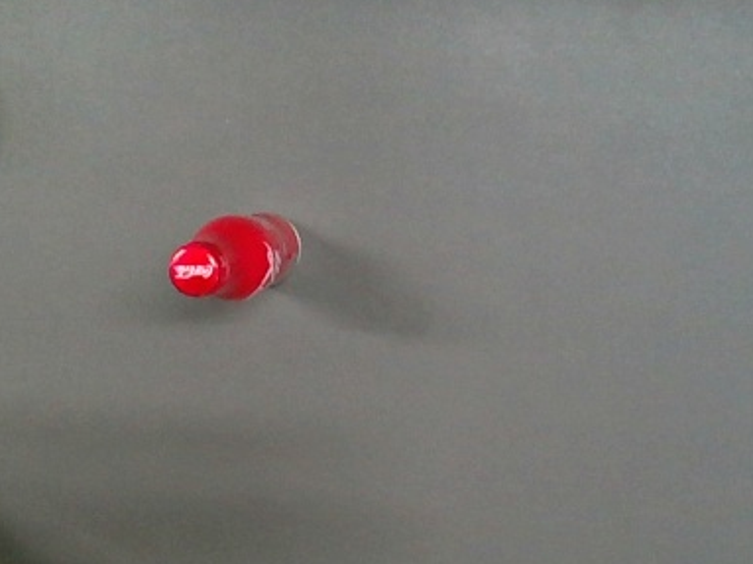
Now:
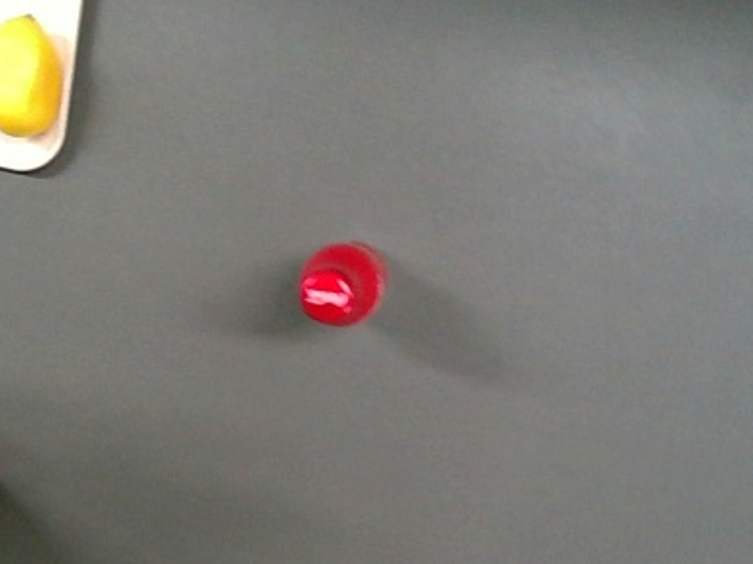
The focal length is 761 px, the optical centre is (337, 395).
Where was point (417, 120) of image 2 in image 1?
[305, 80]
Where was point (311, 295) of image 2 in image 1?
[180, 271]
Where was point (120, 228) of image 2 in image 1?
[33, 233]
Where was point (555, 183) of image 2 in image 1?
[454, 124]
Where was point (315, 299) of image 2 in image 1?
[184, 274]
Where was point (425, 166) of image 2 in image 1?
[320, 125]
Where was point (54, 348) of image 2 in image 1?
out of view
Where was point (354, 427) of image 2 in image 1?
[293, 399]
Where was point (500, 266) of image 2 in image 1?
[412, 216]
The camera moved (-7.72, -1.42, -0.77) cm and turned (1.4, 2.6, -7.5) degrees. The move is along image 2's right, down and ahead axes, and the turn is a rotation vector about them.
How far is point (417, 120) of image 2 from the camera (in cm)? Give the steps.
Same point in image 1: (305, 80)
Lens distortion: small
With the camera's turn undone = (305, 80) rotated by (-1.4, -2.6, 7.5) degrees = (311, 97)
Shift in x = 311 - 417 = -106 px
Pixels from centre = 311 - 337 = -26 px
Depth = (focal length * move right - pixels from centre * move ahead) / shift = (761 * (-7.72) - (-26) * (-0.77)) / (-106) = (-5874.92 - 20.02) / (-106) = -5894.94 / (-106) = 55.6 cm
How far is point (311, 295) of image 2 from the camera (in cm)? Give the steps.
Same point in image 1: (180, 271)
Lens distortion: small
With the camera's turn undone = (180, 271) rotated by (-1.4, -2.6, 7.5) degrees = (161, 267)
Shift in x = 161 - 311 = -150 px
Pixels from centre = 161 - 337 = -176 px
Depth = (focal length * move right - pixels from centre * move ahead) / shift = (761 * (-7.72) - (-176) * (-0.77)) / (-150) = (-5874.92 - 135.52) / (-150) = -6010.44 / (-150) = 40.1 cm
